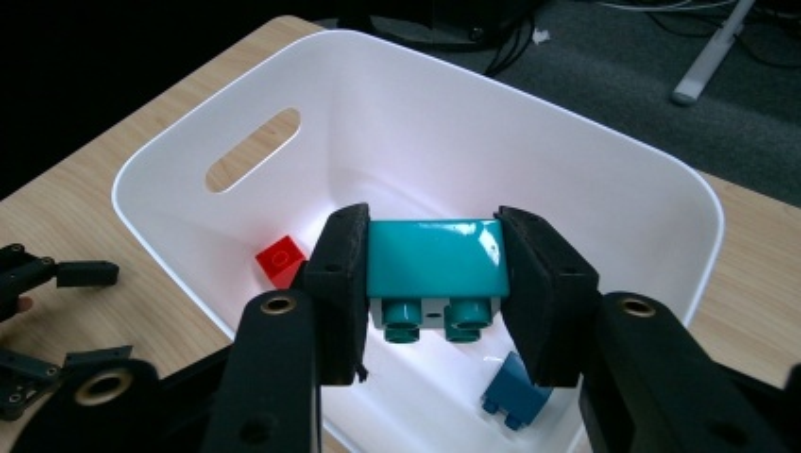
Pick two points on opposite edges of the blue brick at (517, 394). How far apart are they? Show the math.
Real size ~ 3.1 cm
Edges: (495, 378), (539, 410)
Size in pixels = sqrt((539 - 495)**2 + (410 - 378)**2) = 54 px
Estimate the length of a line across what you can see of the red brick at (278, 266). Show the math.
Real size ~ 3.3 cm
Edges: (265, 275), (302, 251)
Size in pixels = sqrt((302 - 265)**2 + (275 - 251)**2) = 44 px
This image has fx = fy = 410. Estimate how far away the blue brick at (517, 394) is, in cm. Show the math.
Depth = focal length * real size / size in pixels = 410 * 3.1 / 54 = 23.5 cm
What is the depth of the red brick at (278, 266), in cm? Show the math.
Depth = focal length * real size / size in pixels = 410 * 3.3 / 44 = 30.8 cm
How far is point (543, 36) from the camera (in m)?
1.562
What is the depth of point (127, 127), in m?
0.471
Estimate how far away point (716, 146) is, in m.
1.212
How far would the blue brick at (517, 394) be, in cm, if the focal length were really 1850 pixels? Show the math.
Depth = focal length * real size / size in pixels = 1850 * 3.1 / 54 = 106.2 cm
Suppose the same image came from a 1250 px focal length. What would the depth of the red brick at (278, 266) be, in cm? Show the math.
Depth = focal length * real size / size in pixels = 1250 * 3.3 / 44 = 93.8 cm
